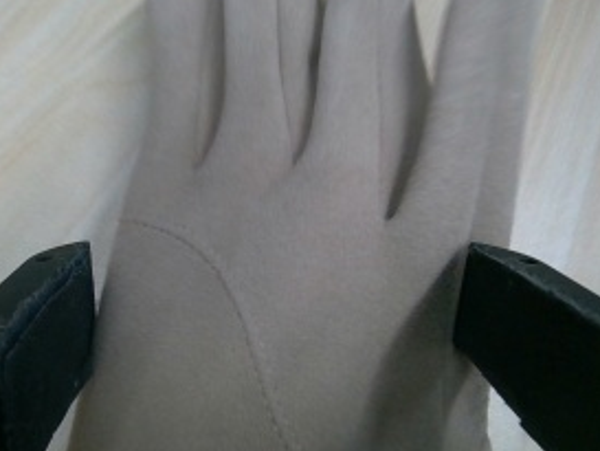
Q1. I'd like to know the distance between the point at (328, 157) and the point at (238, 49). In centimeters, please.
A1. About 3.6 centimeters, straight-line.

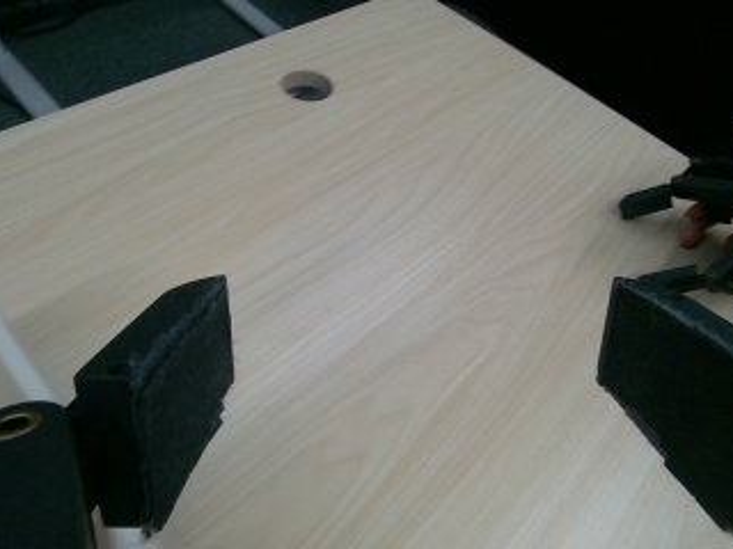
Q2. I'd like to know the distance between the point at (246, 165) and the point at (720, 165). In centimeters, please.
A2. About 37.7 centimeters, straight-line.

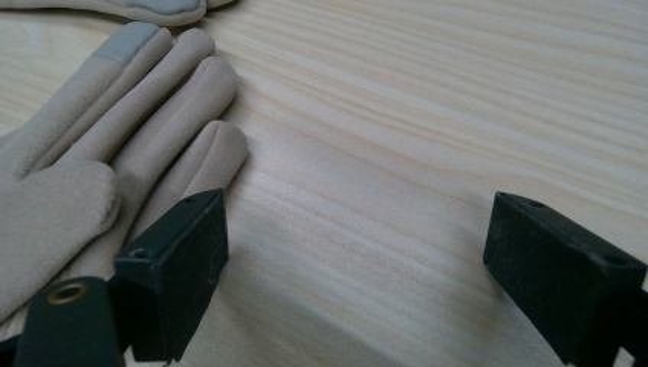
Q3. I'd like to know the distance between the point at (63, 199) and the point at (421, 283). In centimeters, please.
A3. About 10.2 centimeters, straight-line.

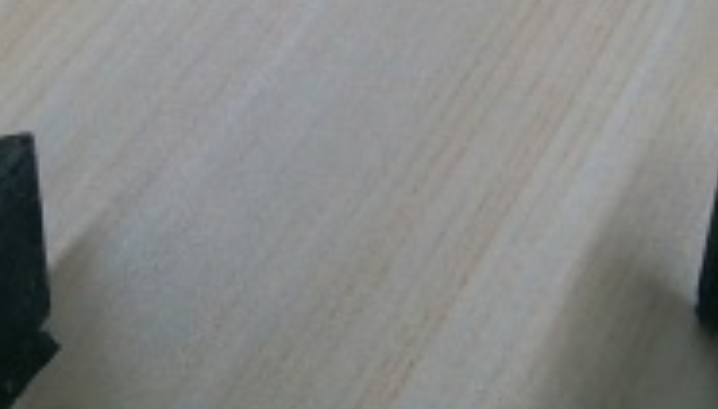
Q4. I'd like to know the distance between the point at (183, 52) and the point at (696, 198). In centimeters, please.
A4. About 7.4 centimeters, straight-line.

